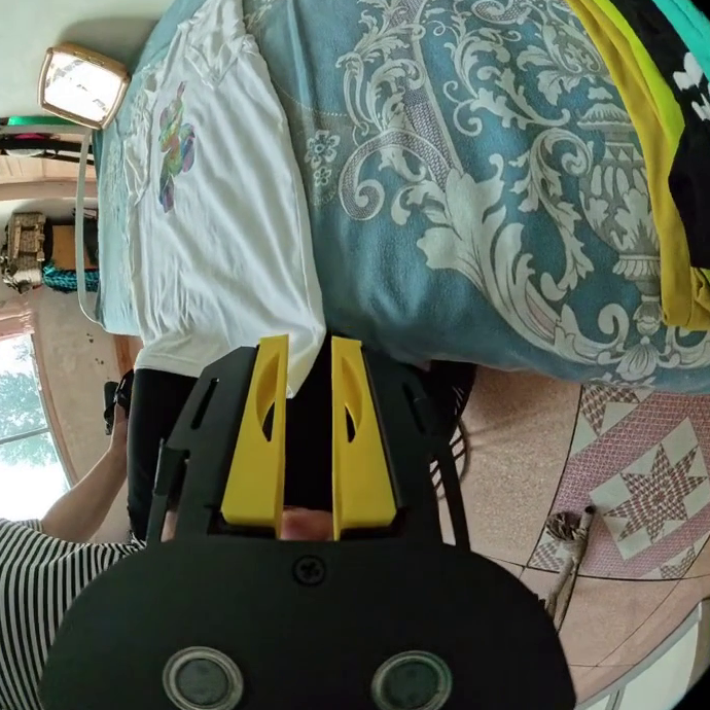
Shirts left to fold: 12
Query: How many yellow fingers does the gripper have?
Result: Two yellow fingers
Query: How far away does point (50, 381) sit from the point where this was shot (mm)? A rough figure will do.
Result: about 2016 mm
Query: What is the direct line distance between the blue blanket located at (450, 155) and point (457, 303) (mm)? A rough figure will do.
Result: about 105 mm
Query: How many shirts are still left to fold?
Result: 12 shirts
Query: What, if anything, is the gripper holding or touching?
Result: Nothing firmly gripped; its open jaws are at the white shirt's hem
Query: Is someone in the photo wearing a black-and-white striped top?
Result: Yes, a person at the lower left is wearing one.
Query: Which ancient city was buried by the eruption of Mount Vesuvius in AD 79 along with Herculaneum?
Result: Pompeii
